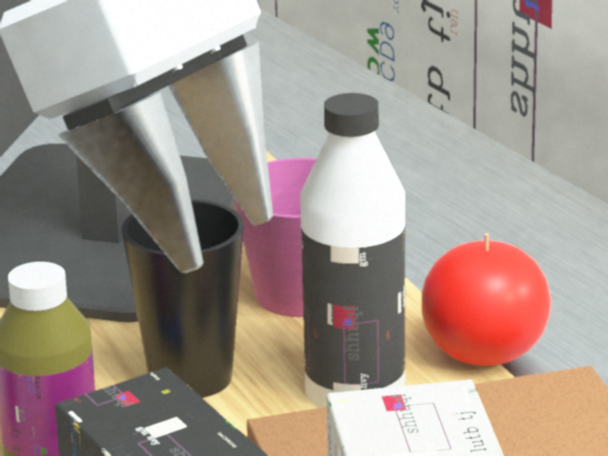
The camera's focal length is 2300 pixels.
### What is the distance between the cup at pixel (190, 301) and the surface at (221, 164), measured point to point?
Approximately 0.37 m.

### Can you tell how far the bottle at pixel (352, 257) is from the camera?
It's 1.26 m away.

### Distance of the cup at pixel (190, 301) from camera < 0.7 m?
no

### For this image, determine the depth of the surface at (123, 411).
That's 1.17 m.

